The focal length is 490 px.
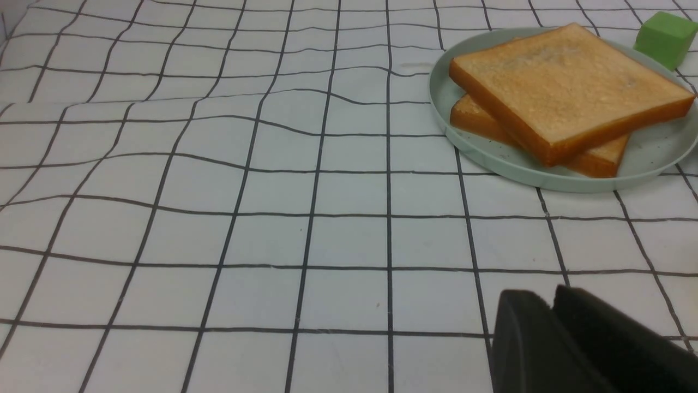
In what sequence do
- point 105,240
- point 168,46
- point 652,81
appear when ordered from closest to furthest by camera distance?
point 105,240 → point 652,81 → point 168,46

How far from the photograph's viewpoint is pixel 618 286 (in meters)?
0.266

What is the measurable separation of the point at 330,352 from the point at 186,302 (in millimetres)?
82

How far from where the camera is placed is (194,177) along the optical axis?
0.320 m

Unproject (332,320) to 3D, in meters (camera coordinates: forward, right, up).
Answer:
(0.251, -0.010, -0.060)

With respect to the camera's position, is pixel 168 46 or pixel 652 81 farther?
pixel 168 46

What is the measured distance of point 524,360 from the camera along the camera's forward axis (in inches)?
3.47

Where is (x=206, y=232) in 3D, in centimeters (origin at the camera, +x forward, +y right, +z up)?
(29.3, -8.6, -1.8)

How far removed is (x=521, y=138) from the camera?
1.036 ft

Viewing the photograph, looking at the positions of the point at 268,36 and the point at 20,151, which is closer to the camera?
the point at 20,151

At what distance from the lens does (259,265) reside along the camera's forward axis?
10.89 inches

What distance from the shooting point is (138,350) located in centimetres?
23.9

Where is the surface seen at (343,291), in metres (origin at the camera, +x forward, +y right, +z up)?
(0.264, -0.005, -0.047)

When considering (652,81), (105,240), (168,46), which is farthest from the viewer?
(168,46)

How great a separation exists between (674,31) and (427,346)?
1.135 ft

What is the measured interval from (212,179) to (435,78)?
0.190 metres

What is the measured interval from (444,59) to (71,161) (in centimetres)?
28.6

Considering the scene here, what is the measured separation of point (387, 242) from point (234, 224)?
92 millimetres

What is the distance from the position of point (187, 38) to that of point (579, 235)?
36.8cm

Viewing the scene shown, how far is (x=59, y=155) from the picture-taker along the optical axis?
13.20 inches

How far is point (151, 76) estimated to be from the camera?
0.408m

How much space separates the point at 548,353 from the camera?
0.296 feet
